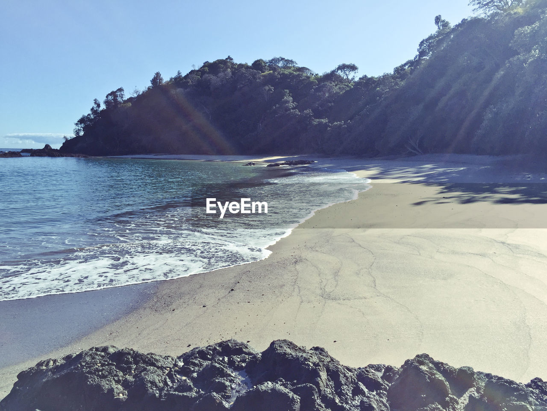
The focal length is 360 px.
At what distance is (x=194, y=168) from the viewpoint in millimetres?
32531

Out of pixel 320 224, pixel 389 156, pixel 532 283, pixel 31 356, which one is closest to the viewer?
pixel 31 356

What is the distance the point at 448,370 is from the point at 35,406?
2.09m

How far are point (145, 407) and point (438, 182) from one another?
14.4 m

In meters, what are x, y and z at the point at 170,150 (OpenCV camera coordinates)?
(-18.31, -9.78, 64.88)

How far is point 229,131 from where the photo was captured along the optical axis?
6184cm

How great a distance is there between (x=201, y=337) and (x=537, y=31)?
23758 millimetres

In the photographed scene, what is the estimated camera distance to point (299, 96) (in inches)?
2441

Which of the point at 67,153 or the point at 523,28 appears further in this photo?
the point at 67,153

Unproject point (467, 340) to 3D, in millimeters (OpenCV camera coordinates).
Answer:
(1491, 1032, 2797)

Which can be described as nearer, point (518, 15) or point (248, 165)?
point (518, 15)

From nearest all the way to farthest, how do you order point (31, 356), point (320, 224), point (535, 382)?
point (535, 382)
point (31, 356)
point (320, 224)

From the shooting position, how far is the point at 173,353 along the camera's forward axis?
2.79m

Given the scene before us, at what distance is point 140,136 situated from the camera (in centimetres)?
6906

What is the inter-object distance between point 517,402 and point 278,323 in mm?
1895

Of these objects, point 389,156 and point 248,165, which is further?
point 248,165

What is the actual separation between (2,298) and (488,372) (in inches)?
191

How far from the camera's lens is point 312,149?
43719 millimetres

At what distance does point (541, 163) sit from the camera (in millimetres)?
15500

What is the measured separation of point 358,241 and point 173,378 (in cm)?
444

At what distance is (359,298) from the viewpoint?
12.1 ft

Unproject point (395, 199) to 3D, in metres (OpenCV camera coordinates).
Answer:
(3.44, -0.18, 10.30)

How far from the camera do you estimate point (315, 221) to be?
311 inches
